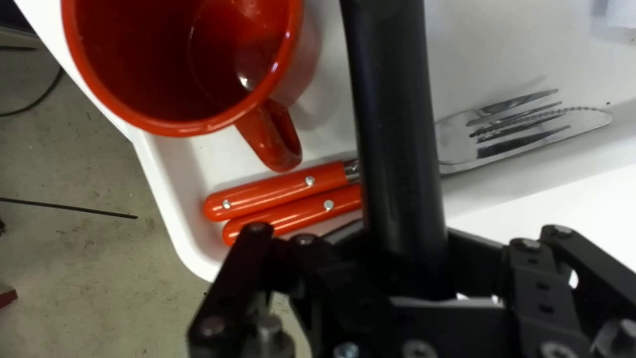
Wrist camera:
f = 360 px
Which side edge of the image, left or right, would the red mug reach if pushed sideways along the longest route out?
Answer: right
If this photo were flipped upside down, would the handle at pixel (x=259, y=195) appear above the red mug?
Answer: yes
